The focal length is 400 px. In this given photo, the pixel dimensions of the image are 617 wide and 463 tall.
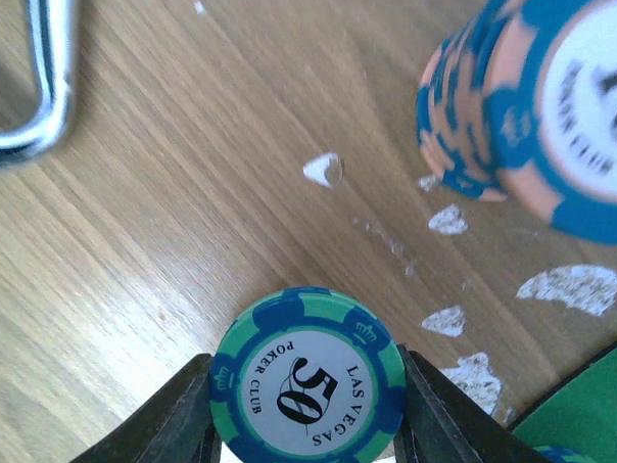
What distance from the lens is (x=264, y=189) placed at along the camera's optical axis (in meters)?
0.104

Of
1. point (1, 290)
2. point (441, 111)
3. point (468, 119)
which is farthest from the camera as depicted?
point (1, 290)

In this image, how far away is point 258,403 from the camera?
79 mm

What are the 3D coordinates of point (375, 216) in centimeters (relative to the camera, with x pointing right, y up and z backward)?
(1.7, 0.4, -10.5)

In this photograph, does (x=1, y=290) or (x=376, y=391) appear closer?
(x=376, y=391)

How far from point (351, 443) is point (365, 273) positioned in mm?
42

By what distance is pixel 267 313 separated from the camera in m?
0.077

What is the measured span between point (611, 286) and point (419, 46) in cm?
8.2

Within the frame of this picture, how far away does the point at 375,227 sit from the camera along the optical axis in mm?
105

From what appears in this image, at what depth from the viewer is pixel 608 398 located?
4.25 inches

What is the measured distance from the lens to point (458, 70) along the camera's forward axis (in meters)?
0.064

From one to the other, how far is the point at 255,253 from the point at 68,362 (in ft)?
0.197

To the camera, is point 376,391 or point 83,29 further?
point 83,29

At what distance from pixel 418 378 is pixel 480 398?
4.5 centimetres

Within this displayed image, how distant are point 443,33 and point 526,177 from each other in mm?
63

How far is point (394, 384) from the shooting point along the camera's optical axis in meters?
0.079

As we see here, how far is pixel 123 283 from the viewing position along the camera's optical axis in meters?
0.106

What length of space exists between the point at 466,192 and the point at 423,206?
11 millimetres

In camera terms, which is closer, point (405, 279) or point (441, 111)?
point (441, 111)

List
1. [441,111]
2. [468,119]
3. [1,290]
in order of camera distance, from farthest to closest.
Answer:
1. [1,290]
2. [441,111]
3. [468,119]

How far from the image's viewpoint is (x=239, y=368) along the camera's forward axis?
0.255ft

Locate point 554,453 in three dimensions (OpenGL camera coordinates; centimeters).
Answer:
(6.5, -5.8, -10.4)

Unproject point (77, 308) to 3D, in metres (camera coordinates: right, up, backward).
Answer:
(-0.062, -0.021, -0.106)
